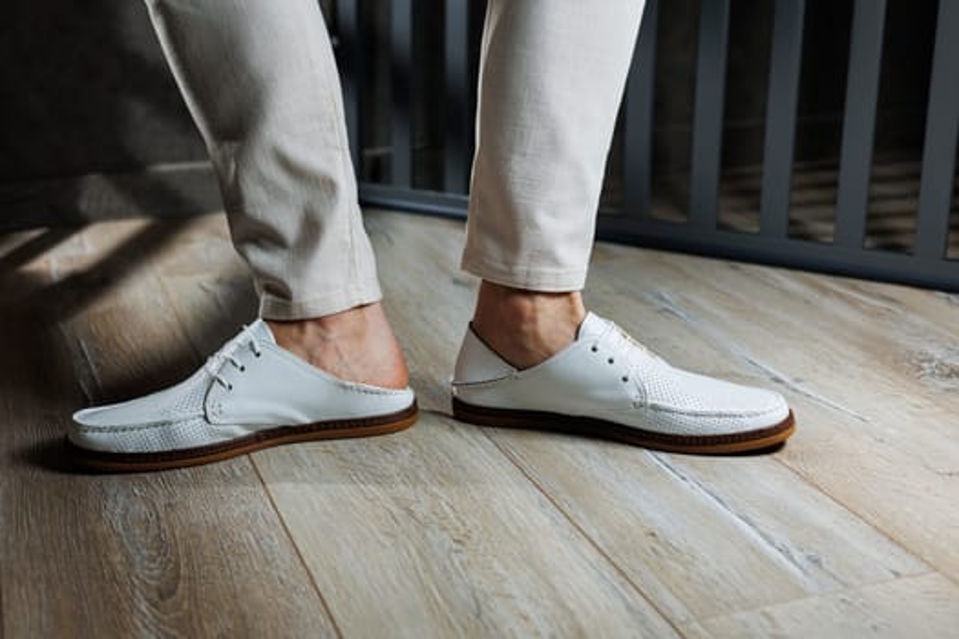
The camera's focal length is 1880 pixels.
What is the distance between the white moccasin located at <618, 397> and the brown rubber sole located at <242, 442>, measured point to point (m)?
Around 0.31 m
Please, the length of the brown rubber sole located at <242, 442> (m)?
Around 0.28 m
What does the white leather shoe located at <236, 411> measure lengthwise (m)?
Around 0.28 m
